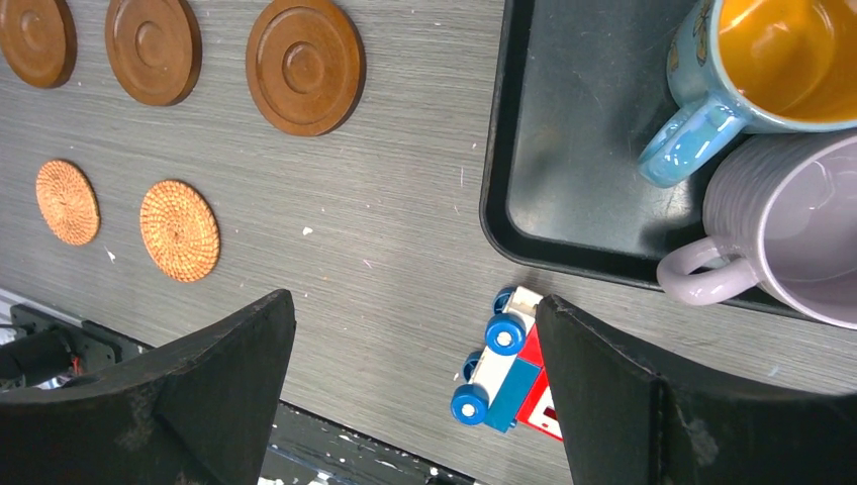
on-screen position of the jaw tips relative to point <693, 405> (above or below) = above
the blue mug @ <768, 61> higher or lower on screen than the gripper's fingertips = higher
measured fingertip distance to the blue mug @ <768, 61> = 0.263 m
